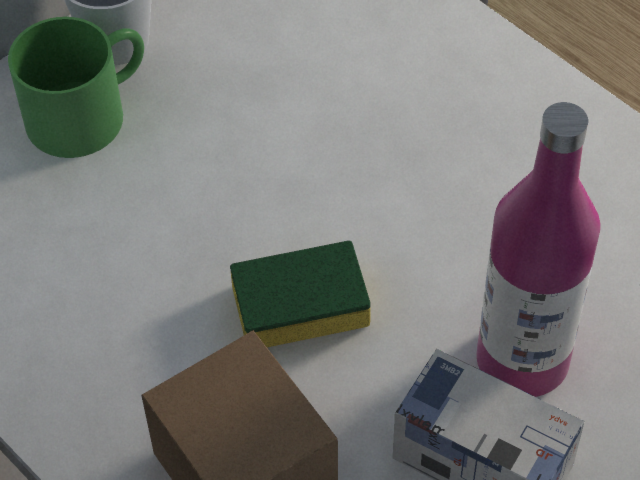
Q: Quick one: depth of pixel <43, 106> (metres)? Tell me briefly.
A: It's 1.35 meters away.
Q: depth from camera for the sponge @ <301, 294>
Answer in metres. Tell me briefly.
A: About 1.27 meters from the camera.
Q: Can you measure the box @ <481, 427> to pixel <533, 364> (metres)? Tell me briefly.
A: 0.08 meters
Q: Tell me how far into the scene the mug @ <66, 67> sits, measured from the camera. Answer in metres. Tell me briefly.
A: About 1.43 meters from the camera.
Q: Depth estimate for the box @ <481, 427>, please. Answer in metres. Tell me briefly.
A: 1.15 meters.
